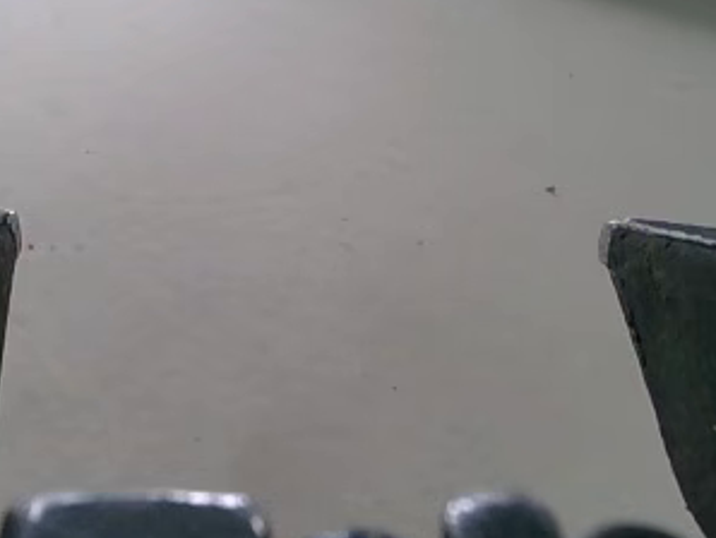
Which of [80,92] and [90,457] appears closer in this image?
[90,457]

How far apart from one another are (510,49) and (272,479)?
107mm

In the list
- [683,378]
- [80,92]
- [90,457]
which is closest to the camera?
[683,378]

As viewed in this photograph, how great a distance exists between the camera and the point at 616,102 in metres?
0.187

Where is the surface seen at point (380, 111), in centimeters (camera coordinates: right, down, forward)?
(0.4, -3.1, 18.6)

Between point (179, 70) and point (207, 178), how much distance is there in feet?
0.108

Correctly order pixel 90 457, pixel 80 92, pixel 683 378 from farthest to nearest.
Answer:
pixel 80 92
pixel 90 457
pixel 683 378

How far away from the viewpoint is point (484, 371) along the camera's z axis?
0.479 ft

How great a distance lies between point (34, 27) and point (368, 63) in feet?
0.250

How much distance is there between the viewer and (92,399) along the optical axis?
0.478 ft

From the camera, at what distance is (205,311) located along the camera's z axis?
156 millimetres

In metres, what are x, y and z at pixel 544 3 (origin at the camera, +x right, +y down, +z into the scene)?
(0.040, -0.058, 0.208)

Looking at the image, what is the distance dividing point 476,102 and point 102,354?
8.7 cm

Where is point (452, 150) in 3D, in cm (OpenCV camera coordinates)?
(1.7, -2.2, 17.8)

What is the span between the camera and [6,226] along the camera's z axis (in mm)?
98

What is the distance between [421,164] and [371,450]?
2.33 inches

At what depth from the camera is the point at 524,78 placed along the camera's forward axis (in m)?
0.192

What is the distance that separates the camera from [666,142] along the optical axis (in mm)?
179

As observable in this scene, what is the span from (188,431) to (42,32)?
10.9cm

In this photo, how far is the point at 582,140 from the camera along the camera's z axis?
180mm

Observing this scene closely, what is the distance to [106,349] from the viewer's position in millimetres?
152

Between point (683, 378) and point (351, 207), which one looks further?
point (351, 207)
